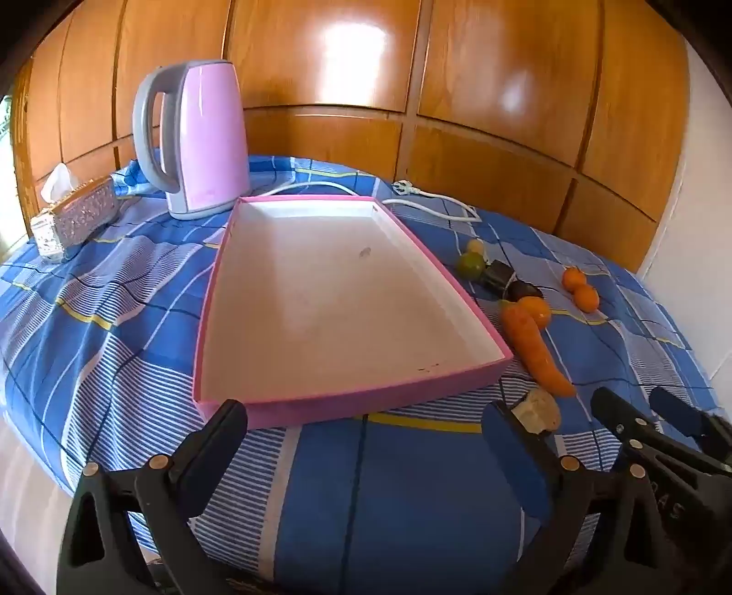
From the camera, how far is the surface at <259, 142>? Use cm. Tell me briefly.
About 46.7 centimeters.

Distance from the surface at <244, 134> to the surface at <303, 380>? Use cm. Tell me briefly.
38.8 centimeters

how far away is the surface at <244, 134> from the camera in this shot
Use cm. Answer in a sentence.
It's roughly 33.4 centimeters from the lens.

